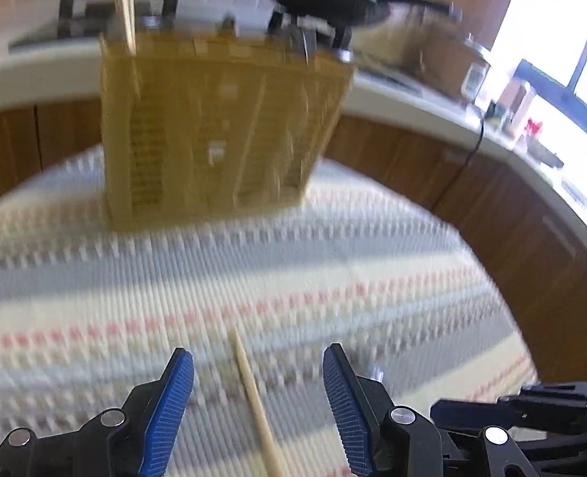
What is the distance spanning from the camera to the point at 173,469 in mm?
132

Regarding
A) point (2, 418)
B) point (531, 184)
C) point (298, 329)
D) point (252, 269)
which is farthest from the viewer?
point (531, 184)

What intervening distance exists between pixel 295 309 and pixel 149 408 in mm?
168

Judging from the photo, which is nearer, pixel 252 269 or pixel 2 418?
pixel 2 418

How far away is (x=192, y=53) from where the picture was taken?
0.162 metres

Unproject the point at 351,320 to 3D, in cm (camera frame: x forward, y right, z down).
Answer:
(24.7, 4.6, 6.3)

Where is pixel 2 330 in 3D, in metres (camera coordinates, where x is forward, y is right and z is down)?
(0.143, -0.188, 0.054)

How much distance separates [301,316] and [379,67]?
0.776 metres

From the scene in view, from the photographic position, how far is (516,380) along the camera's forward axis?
26.1cm

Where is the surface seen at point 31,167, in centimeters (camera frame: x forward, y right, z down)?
(29.0, -30.5, -9.5)

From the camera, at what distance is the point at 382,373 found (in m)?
0.221

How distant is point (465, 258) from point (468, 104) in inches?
35.82

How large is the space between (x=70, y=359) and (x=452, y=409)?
0.784ft

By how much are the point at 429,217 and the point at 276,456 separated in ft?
1.163

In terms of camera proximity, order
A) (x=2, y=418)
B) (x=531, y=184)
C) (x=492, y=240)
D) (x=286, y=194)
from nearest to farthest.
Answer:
(x=2, y=418) < (x=286, y=194) < (x=531, y=184) < (x=492, y=240)

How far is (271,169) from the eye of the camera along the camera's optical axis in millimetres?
266

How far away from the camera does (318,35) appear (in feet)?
2.049

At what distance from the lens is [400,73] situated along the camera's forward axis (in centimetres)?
89.8

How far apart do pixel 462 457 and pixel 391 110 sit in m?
0.517

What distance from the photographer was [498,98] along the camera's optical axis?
109.6 cm

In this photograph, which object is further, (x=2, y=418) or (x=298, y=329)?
(x=298, y=329)

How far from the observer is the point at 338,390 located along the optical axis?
0.314ft

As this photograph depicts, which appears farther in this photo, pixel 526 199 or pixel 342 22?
pixel 526 199
